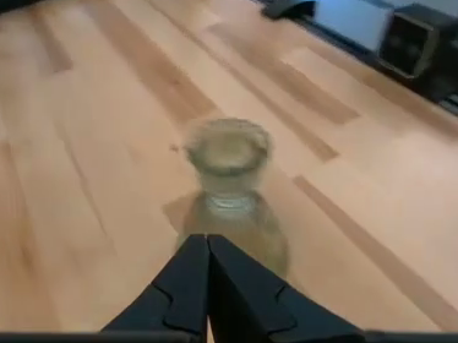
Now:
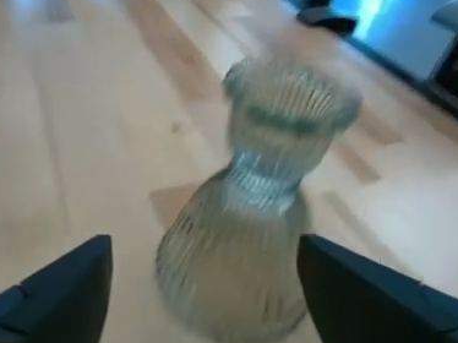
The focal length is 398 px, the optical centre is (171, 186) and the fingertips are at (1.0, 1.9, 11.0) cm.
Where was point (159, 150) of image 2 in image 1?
[163, 169]
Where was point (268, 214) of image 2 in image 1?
[238, 215]
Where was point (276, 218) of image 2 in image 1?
[244, 217]
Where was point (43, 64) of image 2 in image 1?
[60, 115]
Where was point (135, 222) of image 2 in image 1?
[156, 230]
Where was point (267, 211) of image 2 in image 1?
[236, 214]
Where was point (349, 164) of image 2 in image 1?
[312, 147]
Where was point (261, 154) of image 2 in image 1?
[222, 189]
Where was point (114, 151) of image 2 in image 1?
[131, 178]
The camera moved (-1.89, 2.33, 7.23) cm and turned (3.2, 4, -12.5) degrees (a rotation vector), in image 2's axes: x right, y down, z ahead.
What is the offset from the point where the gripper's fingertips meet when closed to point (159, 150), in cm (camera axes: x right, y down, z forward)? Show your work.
Same point in image 1: (163, 169)
Lens distortion: small
Without the rotation = (163, 169) rotated by (-3.2, -4, 12.5) degrees = (137, 187)
Parallax in y = 187 - 150 = 37 px
Pixels from centre = 187 - 186 = 1 px
Depth = (focal length · move down - pixels from centre · move ahead) / parallax = (398 · 2.33 - 1 · 7.23) / 37 = (927.34 - 7.23) / 37 = 920.11 / 37 = 24.9 cm
Right of the camera = (x - centre x) · depth / focal length = (159 - 171) · 24.9 / 398 = -0.8 cm
Down from the camera = (y - centre y) · depth / focal length = (150 - 186) · 24.9 / 398 = -2.3 cm
Offset = (right, down, depth) - fingertips = (-0.8, -2.3, 24.9) - (1.0, 1.9, 11.0) = (-1.8, -4.2, 13.9) cm
Between the fingers? no
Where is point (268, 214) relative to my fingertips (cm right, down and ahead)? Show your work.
Same point in image 1: (238, 215)
Lens distortion: small
Without the rotation = (238, 215) rotated by (-3.2, -4, 12.5) degrees = (200, 248)
Parallax in x = 200 - 268 = -68 px
Pixels from centre = 200 - 171 = 29 px
Depth = (focal length · move right - pixels from centre · move ahead) / parallax = (398 · (-1.89) - 29 · 7.23) / (-68) = (-752.22 - 209.67) / (-68) = -961.89 / (-68) = 14.1 cm
Right of the camera = (x - centre x) · depth / focal length = (268 - 171) · 14.1 / 398 = 3.4 cm
Down from the camera = (y - centre y) · depth / focal length = (214 - 186) · 14.1 / 398 = 1.0 cm
Offset = (right, down, depth) - fingertips = (3.4, 1.0, 14.1) - (1.0, 1.9, 11.0) = (2.4, -0.9, 3.1) cm
Between the fingers? no
